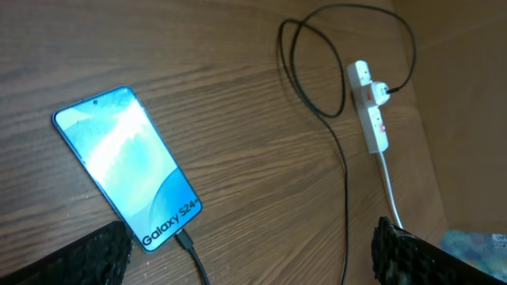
Horizontally, the phone at (104, 126) is offset from the gripper to the left.
Along where the gripper points, the separation between its tips and the phone at (104, 126) is 15.6 centimetres.
